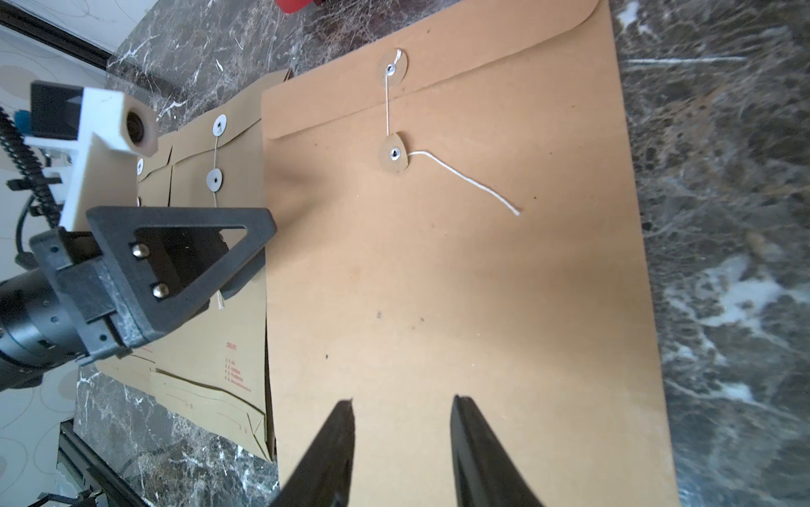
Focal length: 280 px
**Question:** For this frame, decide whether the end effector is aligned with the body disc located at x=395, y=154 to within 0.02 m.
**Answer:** No

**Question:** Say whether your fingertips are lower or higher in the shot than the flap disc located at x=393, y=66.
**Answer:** Lower

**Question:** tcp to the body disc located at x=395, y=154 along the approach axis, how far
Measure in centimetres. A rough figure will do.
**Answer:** 14

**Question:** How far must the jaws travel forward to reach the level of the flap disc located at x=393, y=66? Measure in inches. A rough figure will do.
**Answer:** 7

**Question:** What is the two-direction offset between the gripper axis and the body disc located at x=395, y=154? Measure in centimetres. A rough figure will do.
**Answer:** 1 left, 6 up

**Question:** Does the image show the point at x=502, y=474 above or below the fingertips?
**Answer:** Below

